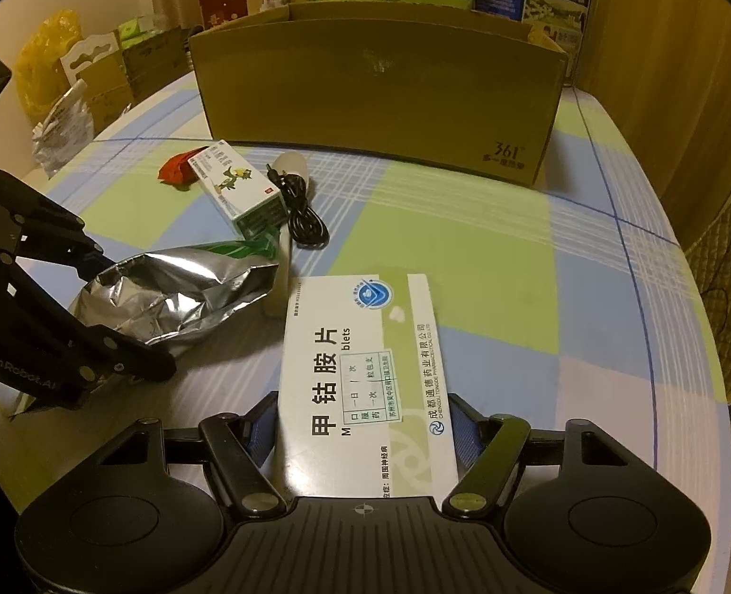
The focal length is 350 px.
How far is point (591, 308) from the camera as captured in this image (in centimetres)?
20.7

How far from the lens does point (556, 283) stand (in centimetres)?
22.0

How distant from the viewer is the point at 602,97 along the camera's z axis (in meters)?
0.52

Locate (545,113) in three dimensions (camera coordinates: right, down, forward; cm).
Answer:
(14.4, -14.9, 22.9)

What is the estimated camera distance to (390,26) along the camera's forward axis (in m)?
0.21

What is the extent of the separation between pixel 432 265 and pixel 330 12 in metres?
0.41

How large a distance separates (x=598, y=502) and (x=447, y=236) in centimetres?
21.6

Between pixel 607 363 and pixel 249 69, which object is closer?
pixel 607 363

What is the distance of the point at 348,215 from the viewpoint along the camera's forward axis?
0.26 metres

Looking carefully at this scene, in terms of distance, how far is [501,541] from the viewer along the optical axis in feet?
0.14

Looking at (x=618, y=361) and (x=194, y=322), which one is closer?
(x=194, y=322)

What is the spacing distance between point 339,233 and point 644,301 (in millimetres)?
243

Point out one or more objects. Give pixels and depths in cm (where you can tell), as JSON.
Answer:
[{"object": "black cable", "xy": [302, 214]}, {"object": "foil bag", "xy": [174, 295], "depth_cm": 15.2}, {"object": "large open cardboard box", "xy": [378, 82], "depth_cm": 25.4}]

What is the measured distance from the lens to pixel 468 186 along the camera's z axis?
0.29 m

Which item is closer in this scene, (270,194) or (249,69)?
(270,194)

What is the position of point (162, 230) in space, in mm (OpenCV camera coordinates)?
(-168, -57, 254)

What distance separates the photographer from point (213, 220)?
0.850ft

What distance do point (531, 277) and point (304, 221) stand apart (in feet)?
0.53
